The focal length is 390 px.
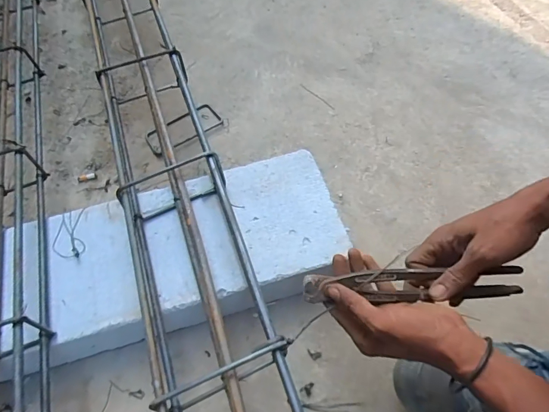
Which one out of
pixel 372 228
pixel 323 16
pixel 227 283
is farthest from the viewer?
pixel 323 16

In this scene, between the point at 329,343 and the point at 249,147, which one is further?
the point at 249,147

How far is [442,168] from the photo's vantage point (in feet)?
2.18

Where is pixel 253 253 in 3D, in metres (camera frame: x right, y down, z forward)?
(-0.027, 0.064, 0.520)

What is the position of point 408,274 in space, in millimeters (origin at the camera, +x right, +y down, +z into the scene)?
(137, 70, 399)

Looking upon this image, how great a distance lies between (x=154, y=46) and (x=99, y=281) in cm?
59.2

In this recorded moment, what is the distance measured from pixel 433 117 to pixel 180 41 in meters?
0.56

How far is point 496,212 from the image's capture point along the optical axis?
374mm

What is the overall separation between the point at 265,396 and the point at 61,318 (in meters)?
0.27

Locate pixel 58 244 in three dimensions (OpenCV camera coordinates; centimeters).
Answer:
(-29.9, 5.3, 54.2)

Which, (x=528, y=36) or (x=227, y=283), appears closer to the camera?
(x=227, y=283)

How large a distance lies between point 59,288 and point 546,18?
1066mm

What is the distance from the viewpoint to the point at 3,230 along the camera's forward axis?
1.810 feet

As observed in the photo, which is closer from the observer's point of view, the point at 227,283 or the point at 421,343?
the point at 421,343

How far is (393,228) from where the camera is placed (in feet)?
1.99

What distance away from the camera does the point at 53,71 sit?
84.0 cm

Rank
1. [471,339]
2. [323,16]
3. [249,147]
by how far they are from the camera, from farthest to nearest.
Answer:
[323,16], [249,147], [471,339]

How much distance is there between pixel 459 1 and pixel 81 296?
97.7 cm

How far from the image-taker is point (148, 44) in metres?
0.89

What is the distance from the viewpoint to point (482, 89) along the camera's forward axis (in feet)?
2.47

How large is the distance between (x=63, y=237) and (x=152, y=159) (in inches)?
8.62

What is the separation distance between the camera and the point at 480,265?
14.49 inches

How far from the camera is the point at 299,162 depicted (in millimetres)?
596
